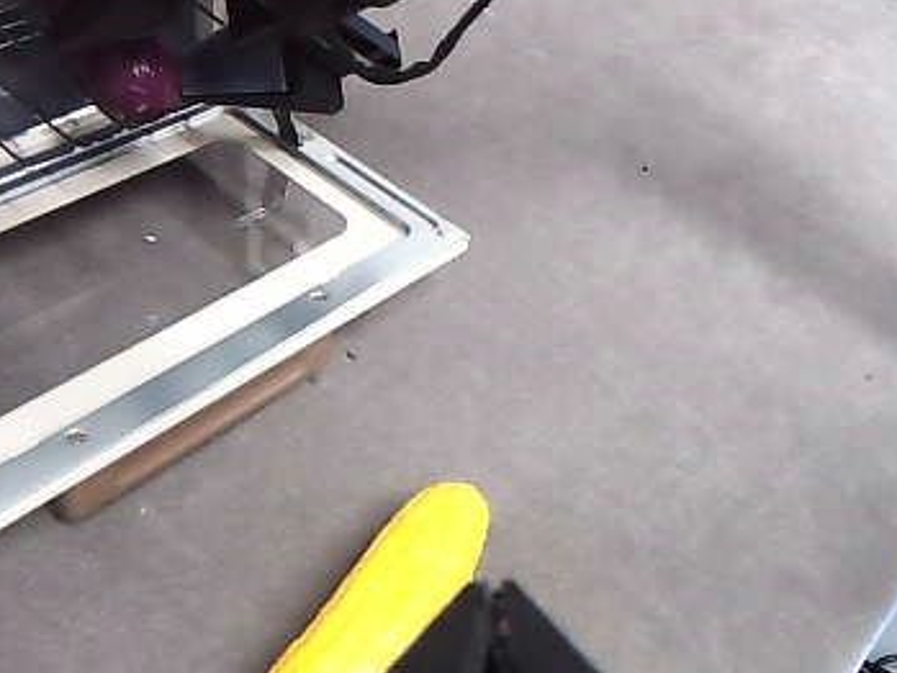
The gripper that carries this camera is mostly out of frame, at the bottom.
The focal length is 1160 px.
In the direction the gripper is pointing, how far off is the eggplant seen at (140, 78)? -> 41.3cm
To line the tool tip up with the eggplant seen at (140, 78), do you move up or down in the image? -> up
